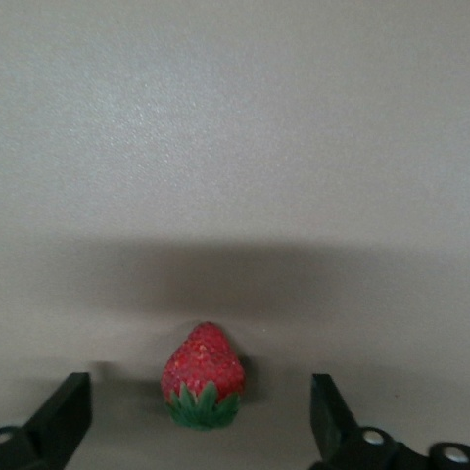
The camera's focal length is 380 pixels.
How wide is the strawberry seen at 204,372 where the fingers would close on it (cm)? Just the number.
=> 3.0
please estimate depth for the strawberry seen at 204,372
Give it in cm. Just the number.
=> 13.5
